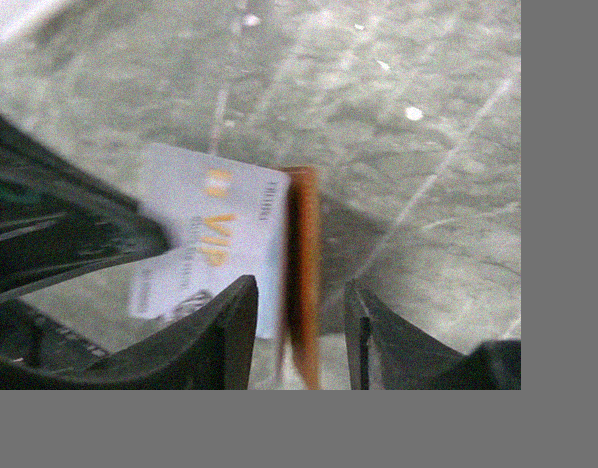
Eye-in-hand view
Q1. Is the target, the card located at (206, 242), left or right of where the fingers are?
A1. Left

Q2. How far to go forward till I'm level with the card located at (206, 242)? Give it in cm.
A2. About 2.8 cm

